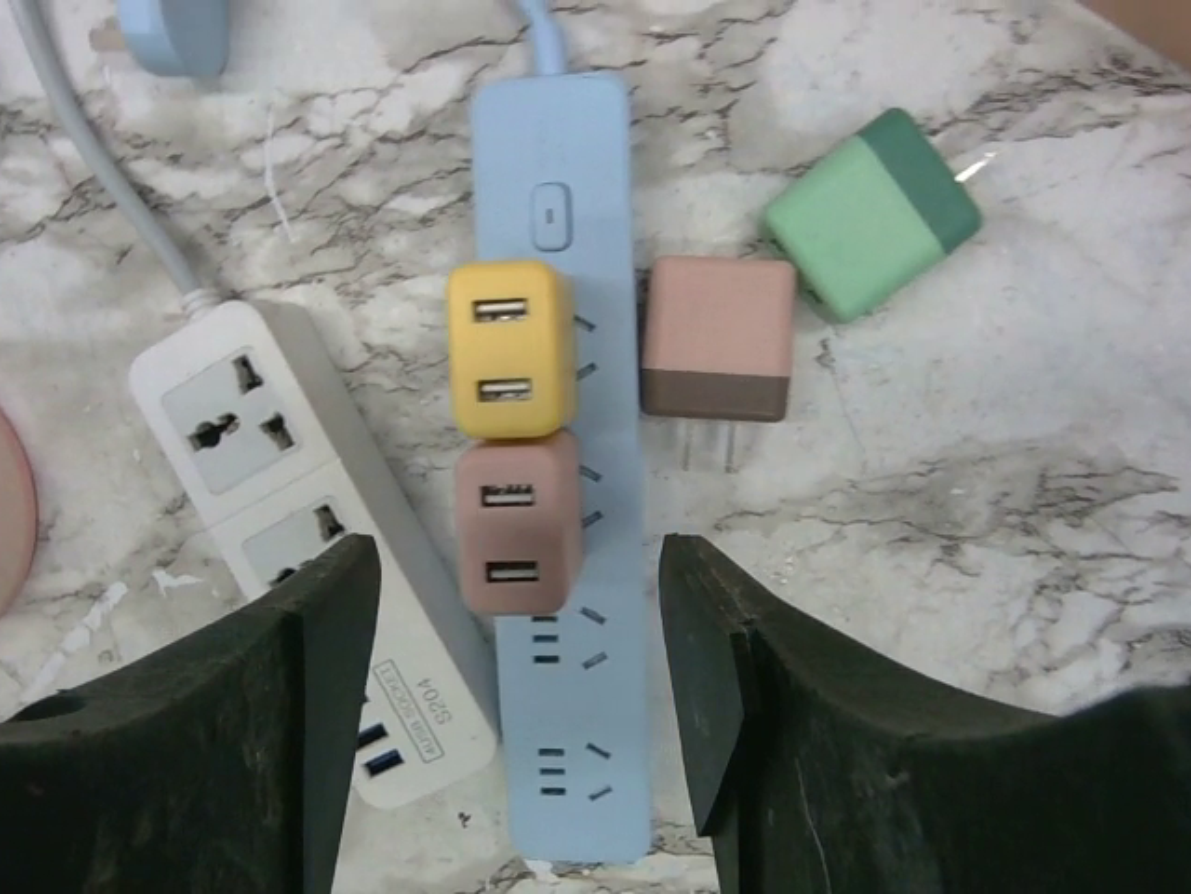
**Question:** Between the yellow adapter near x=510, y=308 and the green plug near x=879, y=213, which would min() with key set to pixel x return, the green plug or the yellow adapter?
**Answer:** the yellow adapter

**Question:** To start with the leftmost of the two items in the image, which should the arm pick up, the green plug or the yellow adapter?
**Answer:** the yellow adapter

